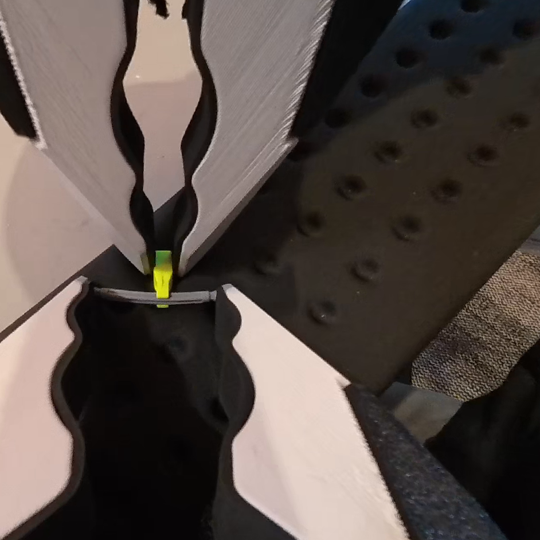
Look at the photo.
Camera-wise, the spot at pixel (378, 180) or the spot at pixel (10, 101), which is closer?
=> spot at pixel (10, 101)
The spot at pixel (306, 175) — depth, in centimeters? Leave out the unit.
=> 18.0
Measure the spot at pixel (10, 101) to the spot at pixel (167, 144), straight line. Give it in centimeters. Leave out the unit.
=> 11.3
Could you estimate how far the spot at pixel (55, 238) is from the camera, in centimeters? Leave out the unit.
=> 17.4
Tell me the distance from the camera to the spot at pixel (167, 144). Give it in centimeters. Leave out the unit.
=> 20.5
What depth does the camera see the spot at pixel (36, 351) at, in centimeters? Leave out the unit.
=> 9.0
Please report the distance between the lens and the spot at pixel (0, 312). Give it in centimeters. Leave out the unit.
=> 15.5
